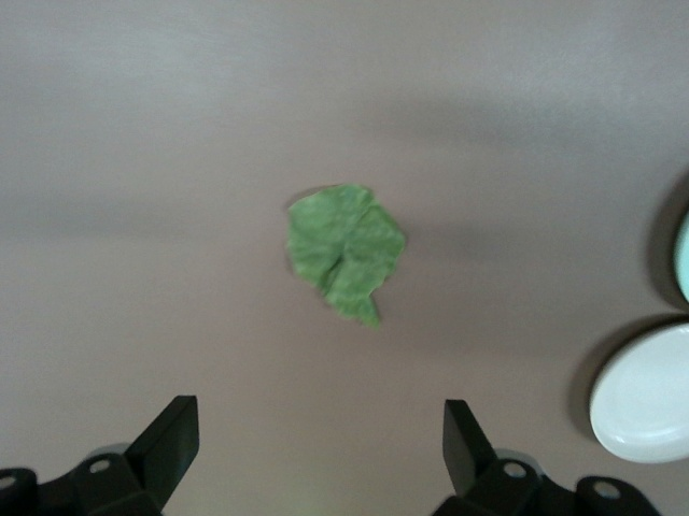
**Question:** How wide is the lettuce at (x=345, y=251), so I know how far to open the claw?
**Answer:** about 11.2 centimetres

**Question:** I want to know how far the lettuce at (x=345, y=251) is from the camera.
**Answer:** about 40.4 centimetres

